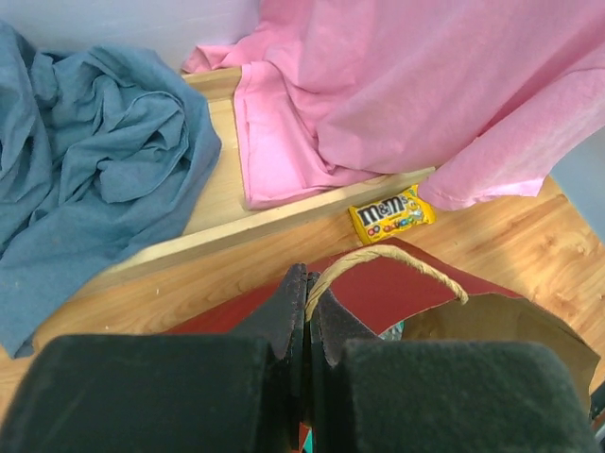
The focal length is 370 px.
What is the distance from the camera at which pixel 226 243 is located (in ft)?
1.487

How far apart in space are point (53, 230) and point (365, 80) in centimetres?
39.6

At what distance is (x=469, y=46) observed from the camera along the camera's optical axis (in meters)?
0.325

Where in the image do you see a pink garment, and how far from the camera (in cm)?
[425,85], 37.4 cm

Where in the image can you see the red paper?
[401, 294]

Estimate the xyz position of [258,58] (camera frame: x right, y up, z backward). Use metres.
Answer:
(-0.073, 0.251, -0.539)

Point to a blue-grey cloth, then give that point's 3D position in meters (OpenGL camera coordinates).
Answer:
(85, 160), at (-0.233, 0.072, -0.382)

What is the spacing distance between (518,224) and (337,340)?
63.7 centimetres

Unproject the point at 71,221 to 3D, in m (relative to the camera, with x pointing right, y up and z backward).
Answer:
(-0.249, 0.009, -0.383)

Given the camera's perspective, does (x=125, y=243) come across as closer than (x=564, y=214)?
Yes

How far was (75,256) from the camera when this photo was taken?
367 mm

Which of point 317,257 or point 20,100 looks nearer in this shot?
point 20,100

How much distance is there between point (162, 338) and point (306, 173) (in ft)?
1.608

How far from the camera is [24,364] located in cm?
37.6

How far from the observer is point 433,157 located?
42.1 cm

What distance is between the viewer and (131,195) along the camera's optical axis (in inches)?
15.03

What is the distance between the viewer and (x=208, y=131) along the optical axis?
0.426 meters

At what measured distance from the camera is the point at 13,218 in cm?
37.1

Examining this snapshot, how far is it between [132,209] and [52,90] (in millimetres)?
143

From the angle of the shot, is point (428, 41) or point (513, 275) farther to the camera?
point (513, 275)
